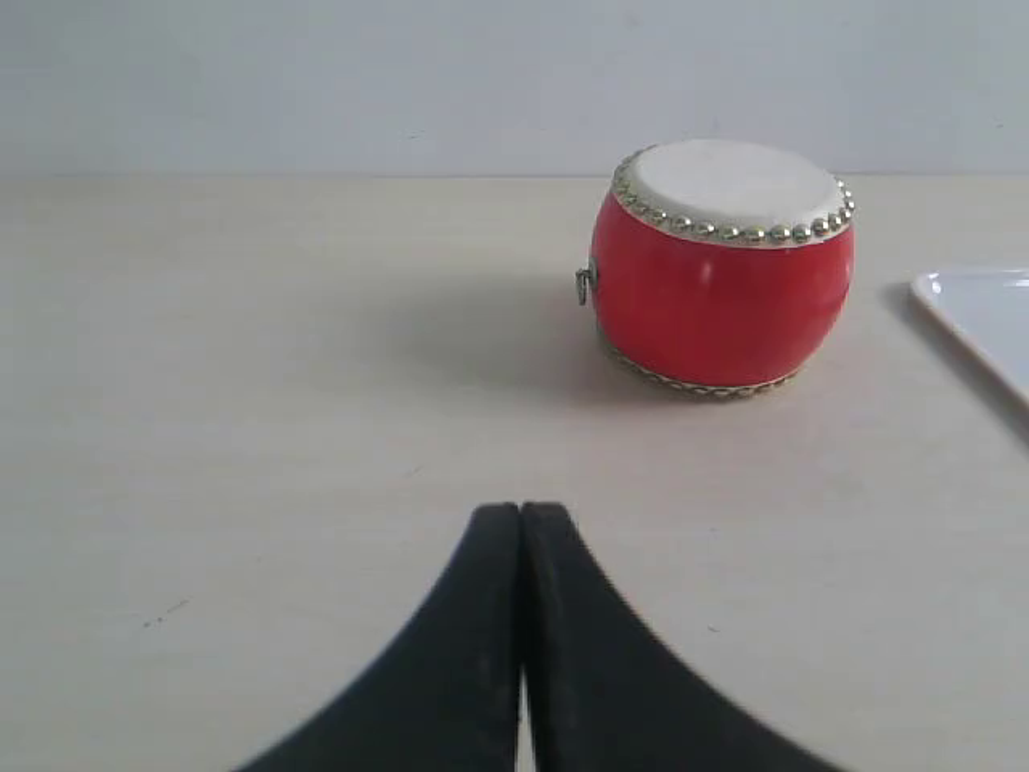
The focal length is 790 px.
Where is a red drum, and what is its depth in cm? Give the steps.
Pixel: (721, 271)
Endpoints: (596, 224), (842, 308)
Apparent span = sqrt((842 - 596)^2 + (308 - 224)^2) = 260 px
True span: about 13.4 cm
Distance = focal length * true span / apparent span = 790 * 13.4 / 260 = 40.7 cm
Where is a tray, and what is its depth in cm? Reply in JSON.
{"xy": [983, 319], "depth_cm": 49.8}
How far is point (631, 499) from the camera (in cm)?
36.7
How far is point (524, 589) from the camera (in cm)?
9.6
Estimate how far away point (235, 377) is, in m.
0.435
